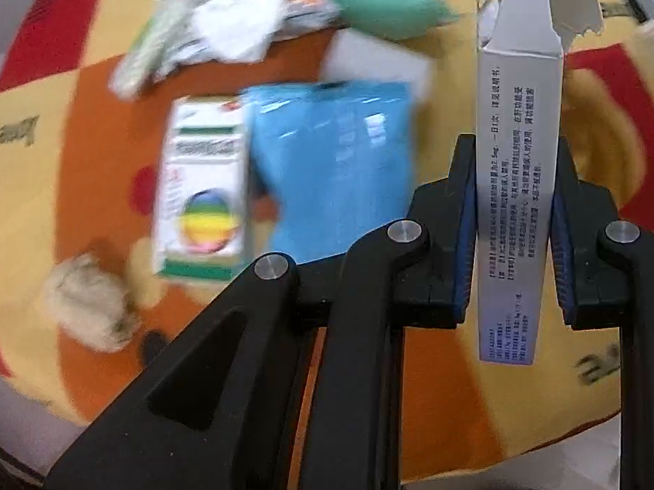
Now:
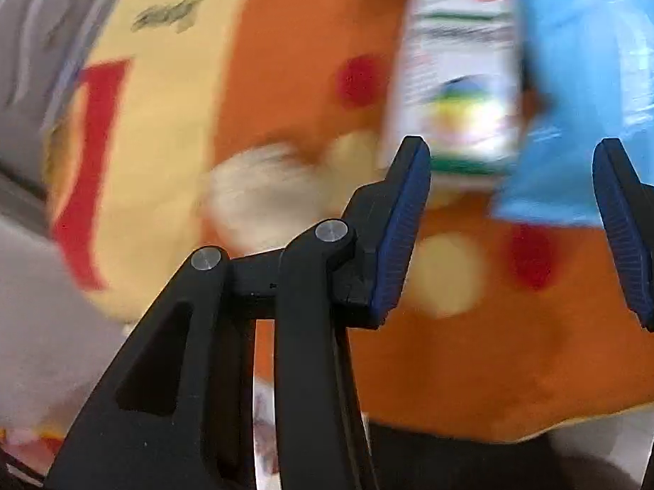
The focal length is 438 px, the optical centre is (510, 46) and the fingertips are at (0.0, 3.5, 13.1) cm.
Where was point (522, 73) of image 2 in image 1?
[251, 182]
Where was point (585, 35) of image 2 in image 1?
[304, 140]
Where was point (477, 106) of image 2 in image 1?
[214, 217]
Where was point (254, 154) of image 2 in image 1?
[74, 261]
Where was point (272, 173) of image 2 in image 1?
[83, 280]
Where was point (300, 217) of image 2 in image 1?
[111, 317]
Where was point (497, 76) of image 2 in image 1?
[231, 187]
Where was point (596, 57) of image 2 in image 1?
[313, 162]
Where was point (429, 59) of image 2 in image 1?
[178, 175]
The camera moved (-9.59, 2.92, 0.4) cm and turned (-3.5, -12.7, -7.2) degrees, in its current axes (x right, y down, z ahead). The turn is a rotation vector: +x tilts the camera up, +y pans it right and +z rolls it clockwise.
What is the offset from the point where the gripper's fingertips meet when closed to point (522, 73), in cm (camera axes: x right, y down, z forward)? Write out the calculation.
Same point in image 1: (251, 182)
Lens distortion: too large to triangulate
Depth by eye ≈ 20.7 cm
Right of the camera = (x - centre x) · depth / focal length = (522 - 510) · 20.7 / 438 = 0.6 cm
Down from the camera = (y - centre y) · depth / focal length = (73 - 46) · 20.7 / 438 = 1.3 cm
Offset = (right, down, depth) - fingertips = (0.6, 1.3, 20.7) - (0.0, 3.5, 13.1) = (0.6, -2.2, 7.6) cm
Between the fingers? no
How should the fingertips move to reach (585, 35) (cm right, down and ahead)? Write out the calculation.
Same point in image 1: (304, 140)
Lens distortion: too large to triangulate
Depth by eye ≈ 20.9 cm
Right of the camera = (x - centre x) · depth / focal length = (585 - 510) · 20.9 / 438 = 3.6 cm
Down from the camera = (y - centre y) · depth / focal length = (35 - 46) · 20.9 / 438 = -0.5 cm
Offset = (right, down, depth) - fingertips = (3.6, -0.5, 20.9) - (0.0, 3.5, 13.1) = (3.6, -4.0, 7.8) cm
Between the fingers? no
